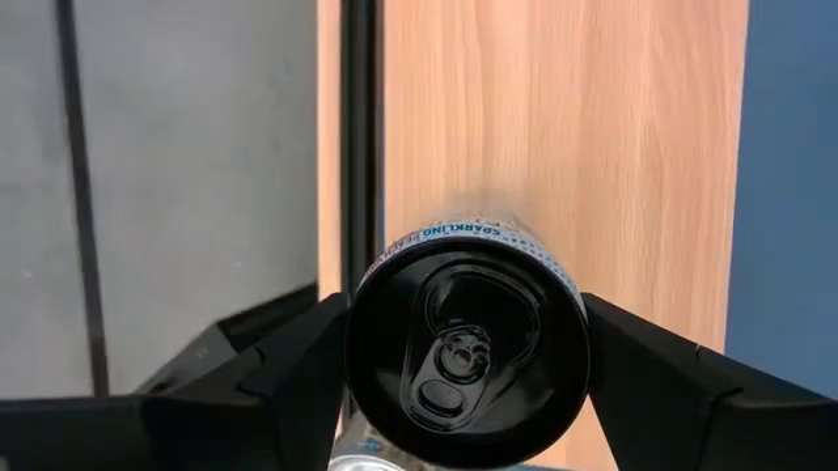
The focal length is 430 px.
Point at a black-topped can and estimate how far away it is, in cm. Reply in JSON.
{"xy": [469, 355], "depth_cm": 8.8}
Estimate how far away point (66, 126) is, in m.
1.407
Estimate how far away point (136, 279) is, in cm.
134.2
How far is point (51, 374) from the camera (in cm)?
147.6
